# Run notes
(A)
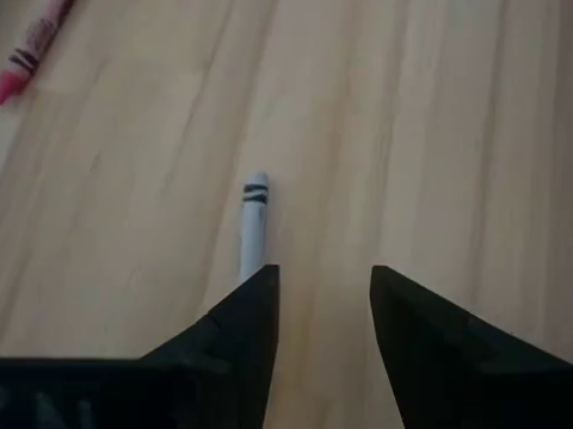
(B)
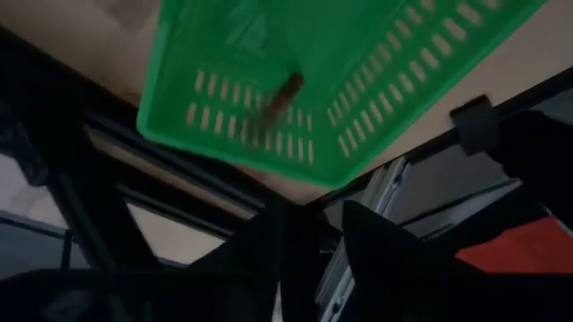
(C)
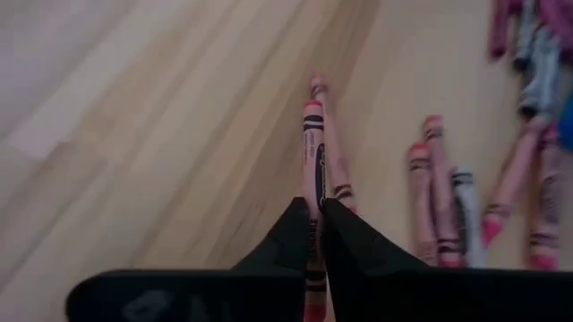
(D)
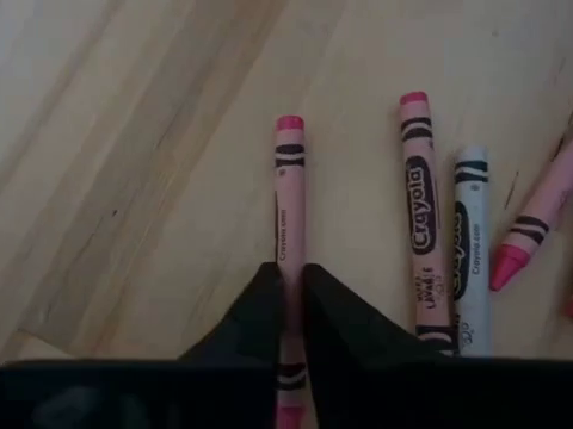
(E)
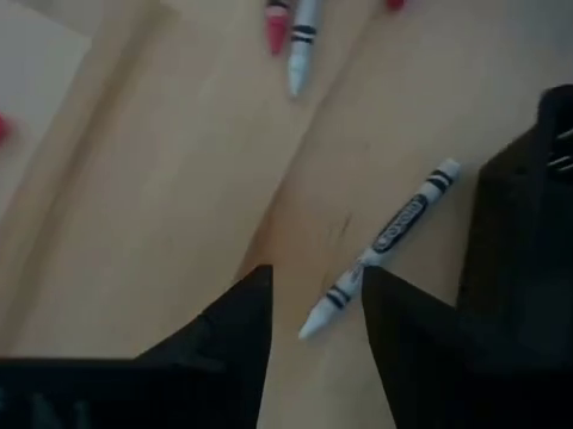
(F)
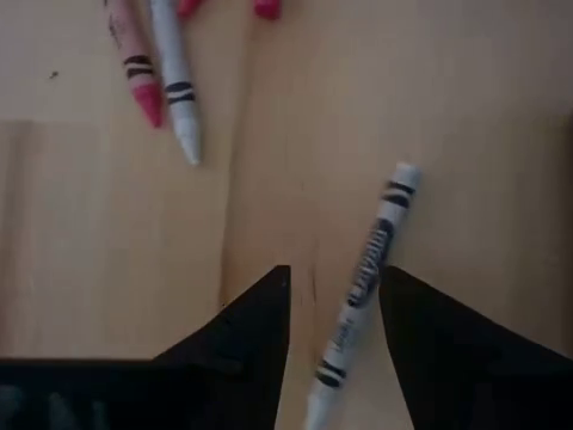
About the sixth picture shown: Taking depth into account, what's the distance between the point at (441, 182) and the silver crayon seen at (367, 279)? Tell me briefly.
Around 4.1 cm, point to point.
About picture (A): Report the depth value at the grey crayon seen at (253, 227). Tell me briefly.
I'd estimate 14.0 cm.
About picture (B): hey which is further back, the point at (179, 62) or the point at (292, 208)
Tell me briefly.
The point at (292, 208) is the more distant one.
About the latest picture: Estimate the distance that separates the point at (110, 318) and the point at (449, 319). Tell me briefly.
Looks like 11.2 cm.
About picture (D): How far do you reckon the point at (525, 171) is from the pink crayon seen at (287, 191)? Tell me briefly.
It comes to 6.7 cm.
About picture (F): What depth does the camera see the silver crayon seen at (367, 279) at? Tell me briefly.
The silver crayon seen at (367, 279) sits about 12.1 cm away.
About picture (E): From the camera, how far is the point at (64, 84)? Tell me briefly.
Close to 15.3 cm.
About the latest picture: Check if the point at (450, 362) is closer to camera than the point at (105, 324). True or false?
true
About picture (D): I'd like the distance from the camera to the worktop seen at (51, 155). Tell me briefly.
About 9.7 cm from the camera.
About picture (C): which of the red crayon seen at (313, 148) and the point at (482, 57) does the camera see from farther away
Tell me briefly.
Farther: the point at (482, 57)
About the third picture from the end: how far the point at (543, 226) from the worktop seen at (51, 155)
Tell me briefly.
It comes to 13.0 cm.
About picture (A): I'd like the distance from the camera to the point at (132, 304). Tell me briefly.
Estimated at 13.8 cm.
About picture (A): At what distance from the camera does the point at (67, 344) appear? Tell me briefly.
13.6 cm, roughly.
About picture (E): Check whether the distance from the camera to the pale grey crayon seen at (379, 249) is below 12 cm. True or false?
false
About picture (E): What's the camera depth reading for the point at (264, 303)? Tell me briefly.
Roughly 8.2 cm.
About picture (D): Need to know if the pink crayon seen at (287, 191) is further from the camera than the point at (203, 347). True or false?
true
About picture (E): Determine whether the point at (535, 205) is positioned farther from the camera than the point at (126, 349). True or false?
false
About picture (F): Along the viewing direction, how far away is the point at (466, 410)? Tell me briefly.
Somewhere near 6.1 cm.
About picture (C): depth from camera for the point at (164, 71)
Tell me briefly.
16.5 cm.
